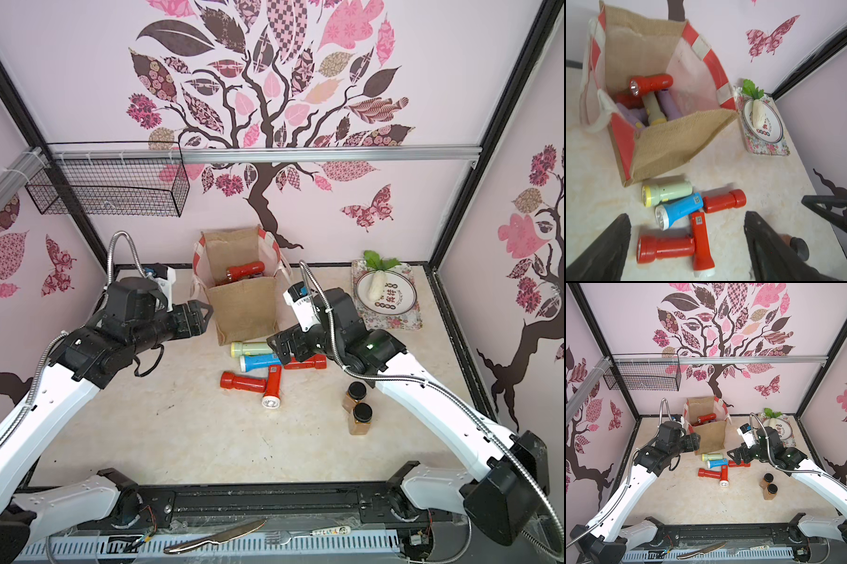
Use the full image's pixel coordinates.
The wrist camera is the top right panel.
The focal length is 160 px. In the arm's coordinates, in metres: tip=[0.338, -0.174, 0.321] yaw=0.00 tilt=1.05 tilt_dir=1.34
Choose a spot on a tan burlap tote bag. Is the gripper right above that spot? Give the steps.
Tan burlap tote bag: at (678, 143)
Going straight down, the gripper lands at: (633, 231)
Error right in the image ≈ 0.041 m
Error up in the image ≈ 0.127 m
Image right, in the arm's axes = (cos(yaw), sin(yaw)) = (cos(0.00), sin(0.00)) = (1.000, 0.000)
Image up, in the arm's axes = (-sin(yaw), cos(yaw)) = (0.000, 1.000)
Move = error right · image right + error up · image up = 0.041 · (1.000, 0.000) + 0.127 · (0.000, 1.000) = (0.041, 0.127) m
New position = tip + move = (0.338, -0.174) + (0.041, 0.127) = (0.379, -0.047) m
Length of the move = √(0.041² + 0.127²) = 0.133 m
Lined up (within 0.02 m)? 0.133 ≥ 0.02, so no
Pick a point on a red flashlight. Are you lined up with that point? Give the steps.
Red flashlight: at (651, 83)
Going straight down, the gripper lands at: (633, 231)
Error right in the image ≈ -0.015 m (as if seen from straight overhead; perspective puts the point's pixel right of the landing spot)
Error up in the image ≈ 0.301 m
Image right, in the arm's axes = (cos(yaw), sin(yaw)) = (cos(0.00), sin(0.00)) = (1.000, 0.000)
Image up, in the arm's axes = (-sin(yaw), cos(yaw)) = (0.000, 1.000)
Move = error right · image right + error up · image up = -0.015 · (1.000, 0.000) + 0.301 · (0.000, 1.000) = (-0.015, 0.301) m
New position = tip + move = (0.338, -0.174) + (-0.015, 0.301) = (0.323, 0.127) m
Length of the move = √((-0.015)² + 0.301²) = 0.301 m
Lined up (within 0.02 m)? 0.301 ≥ 0.02, so no
